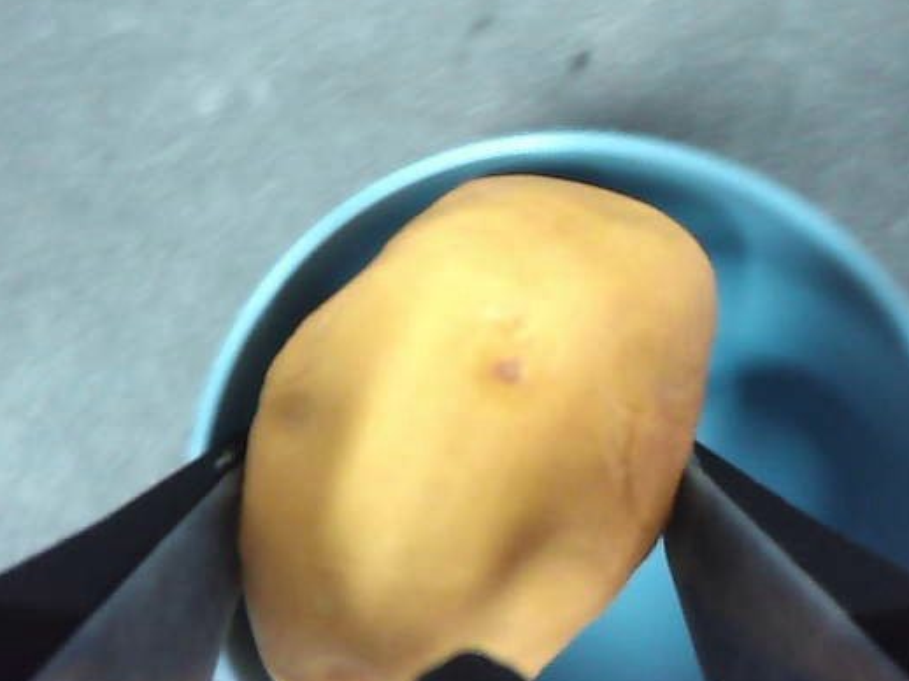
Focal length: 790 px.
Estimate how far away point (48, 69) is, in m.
0.193
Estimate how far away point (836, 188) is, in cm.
17.7
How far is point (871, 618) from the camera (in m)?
0.077
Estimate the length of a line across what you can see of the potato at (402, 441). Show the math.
Real size: about 5.6 cm
Opposite edges: (258, 409), (671, 501)
Size in the image = sqrt((671 - 258)^2 + (501 - 409)^2) = 423 px
